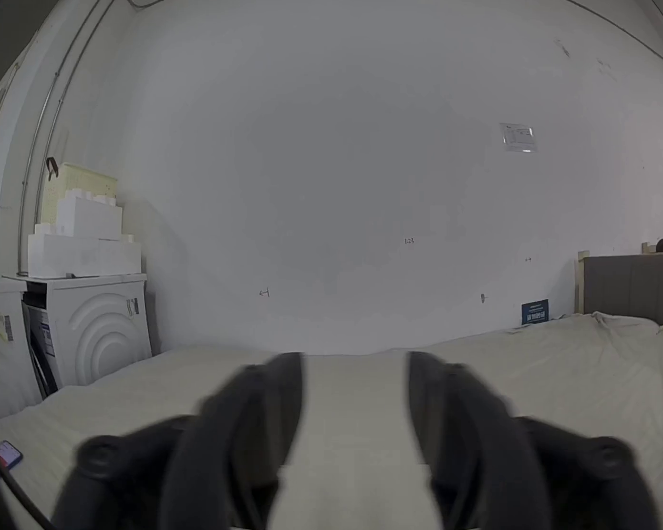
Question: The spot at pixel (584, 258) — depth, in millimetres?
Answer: Approx. 950 mm

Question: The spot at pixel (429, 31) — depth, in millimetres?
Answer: Approx. 1077 mm

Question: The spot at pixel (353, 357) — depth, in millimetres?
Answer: Approx. 1046 mm

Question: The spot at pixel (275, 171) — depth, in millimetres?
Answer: Approx. 1166 mm

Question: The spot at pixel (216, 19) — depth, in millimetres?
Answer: Approx. 1181 mm

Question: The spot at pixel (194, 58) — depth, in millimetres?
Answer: Approx. 1199 mm

